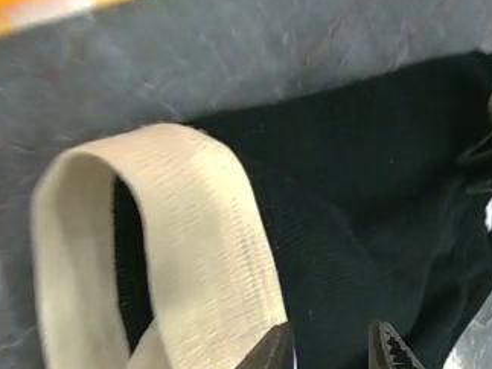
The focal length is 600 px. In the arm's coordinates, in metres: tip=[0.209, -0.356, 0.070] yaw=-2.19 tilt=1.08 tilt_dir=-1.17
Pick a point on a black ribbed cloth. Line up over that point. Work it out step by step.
Black ribbed cloth: pixel (376, 229)
Spot straight below the gripper: (198, 318)
Gap right in the picture ~ 0.067 m
Gap up in the picture ~ 0.029 m
Picture right, in the arm's axes = (cos(yaw), sin(yaw)) = (cos(-2.19), sin(-2.19)) = (-0.580, -0.814)
Picture up, in the arm's axes = (-sin(yaw), cos(yaw)) = (0.814, -0.580)
Move = gap right * picture right + gap up * picture up = 0.067 * (-0.580, -0.814) + 0.029 * (0.814, -0.580) = (-0.015, -0.071) m
Target = tip + move = (0.209, -0.356) + (-0.015, -0.071) = (0.194, -0.427) m
Length of the move = sqrt((-0.015)**2 + (-0.071)**2) = 0.073 m
Lined up already (within 0.02 m)? 0.073 >= 0.02, so no
